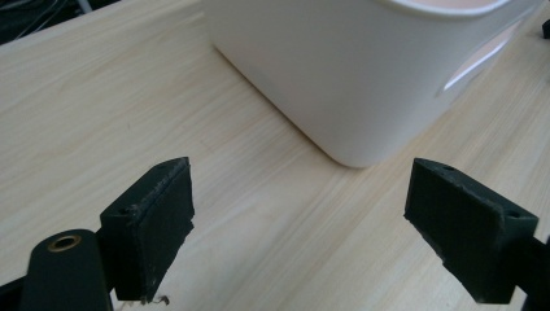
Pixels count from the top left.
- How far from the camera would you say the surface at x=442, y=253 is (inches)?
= 3.2
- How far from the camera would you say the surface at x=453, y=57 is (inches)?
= 5.7
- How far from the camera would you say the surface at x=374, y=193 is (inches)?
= 9.2
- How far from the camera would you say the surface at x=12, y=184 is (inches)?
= 9.0
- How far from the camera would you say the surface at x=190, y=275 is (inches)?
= 7.8
